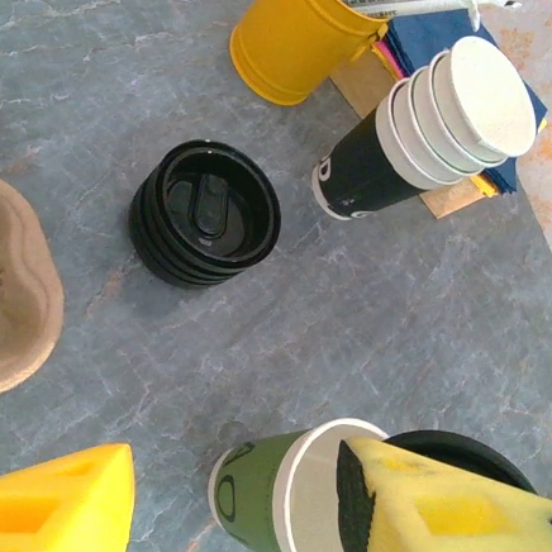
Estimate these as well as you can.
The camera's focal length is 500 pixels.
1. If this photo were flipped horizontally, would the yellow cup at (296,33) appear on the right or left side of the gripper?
left
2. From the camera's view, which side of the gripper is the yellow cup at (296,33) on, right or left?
right
